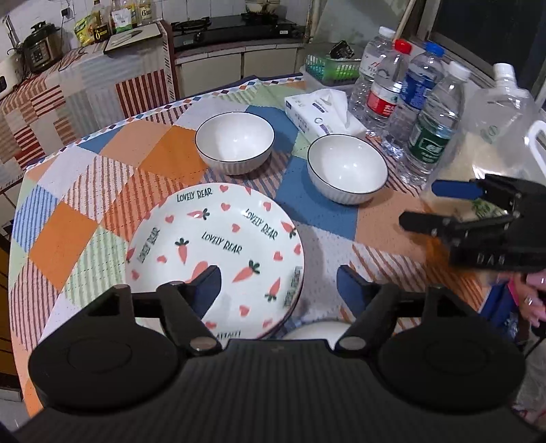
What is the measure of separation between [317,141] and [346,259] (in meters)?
0.17

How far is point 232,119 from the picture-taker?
1.291 ft

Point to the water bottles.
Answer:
(433, 126)

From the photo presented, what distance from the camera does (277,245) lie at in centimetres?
29.3

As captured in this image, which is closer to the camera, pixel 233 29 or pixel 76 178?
pixel 76 178

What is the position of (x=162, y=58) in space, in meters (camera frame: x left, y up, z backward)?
(0.528, 0.712, -0.947)

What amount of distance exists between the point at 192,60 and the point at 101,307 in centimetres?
128.0

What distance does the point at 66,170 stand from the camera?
1.237 feet

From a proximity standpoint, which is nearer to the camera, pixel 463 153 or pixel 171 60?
pixel 463 153

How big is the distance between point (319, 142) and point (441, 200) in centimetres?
20.8

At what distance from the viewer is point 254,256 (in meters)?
0.29

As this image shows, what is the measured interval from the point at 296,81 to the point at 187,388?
661 millimetres

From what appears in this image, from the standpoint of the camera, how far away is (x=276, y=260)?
28.5cm

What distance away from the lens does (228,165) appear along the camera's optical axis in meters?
0.33

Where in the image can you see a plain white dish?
[314, 331]

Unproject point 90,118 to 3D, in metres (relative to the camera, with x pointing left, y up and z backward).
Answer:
(0.915, 0.458, -0.951)

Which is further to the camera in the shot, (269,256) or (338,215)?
(338,215)

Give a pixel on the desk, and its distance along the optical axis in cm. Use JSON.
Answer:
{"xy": [68, 239], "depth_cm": 29.9}

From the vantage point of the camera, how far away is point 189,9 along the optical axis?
110.1cm

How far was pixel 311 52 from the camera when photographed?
0.49 metres
